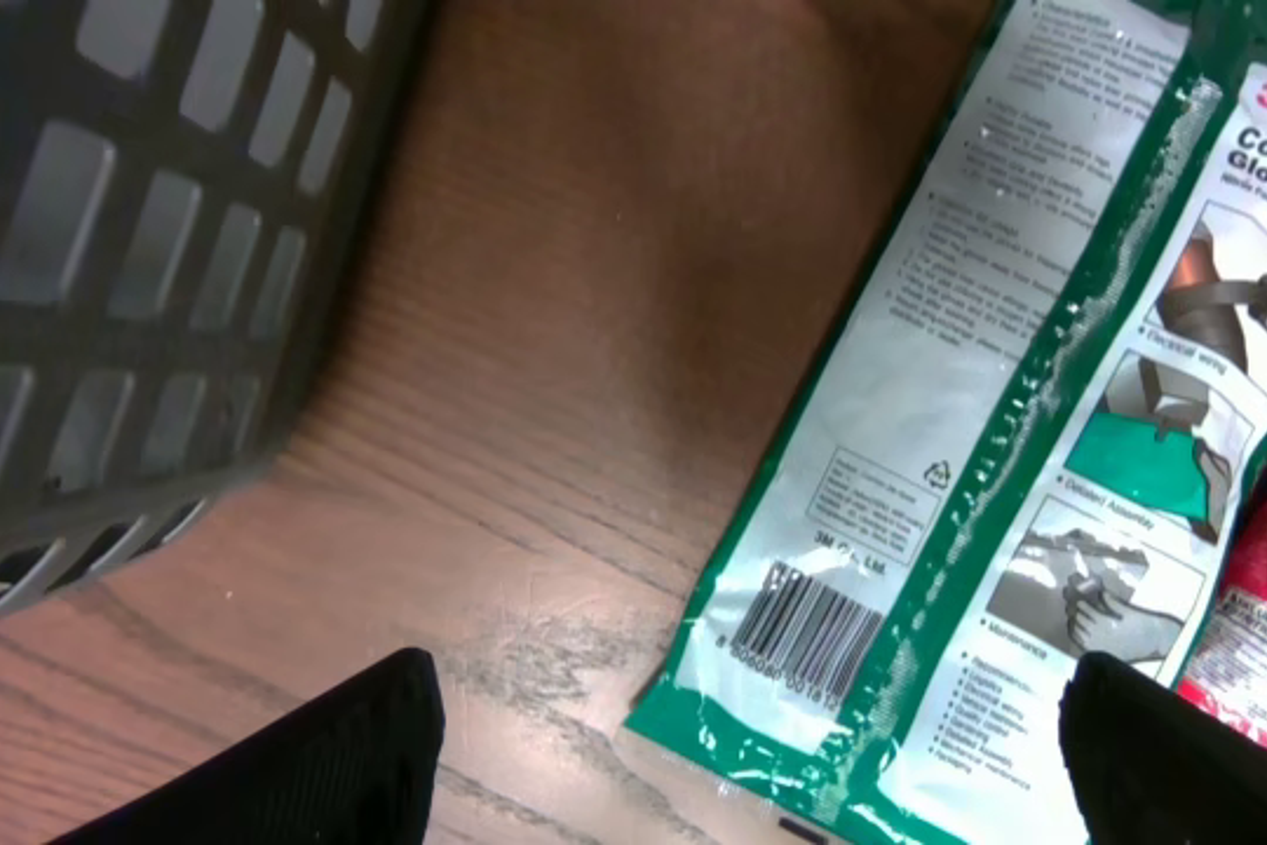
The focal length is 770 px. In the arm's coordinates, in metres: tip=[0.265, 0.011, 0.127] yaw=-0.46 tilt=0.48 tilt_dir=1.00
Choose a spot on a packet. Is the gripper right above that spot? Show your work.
Packet: pixel (1176, 174)
Spot straight below the gripper: (718, 547)
Error right in the image: about 0.129 m
Error up in the image: about 0.109 m
Image right, in the arm's axes = (cos(yaw), sin(yaw)) = (cos(-0.46), sin(-0.46)) = (0.896, -0.444)
Image up, in the arm's axes = (-sin(yaw), cos(yaw)) = (0.444, 0.896)
Move = error right * image right + error up * image up = 0.129 * (0.896, -0.444) + 0.109 * (0.444, 0.896) = (0.164, 0.040) m
Goal = tip + move = (0.265, 0.011) + (0.164, 0.040) = (0.429, 0.051) m
Length of the move = sqrt(0.164^2 + 0.040^2) = 0.169 m
Lined up (within 0.02 m)? 0.169 >= 0.02, so no
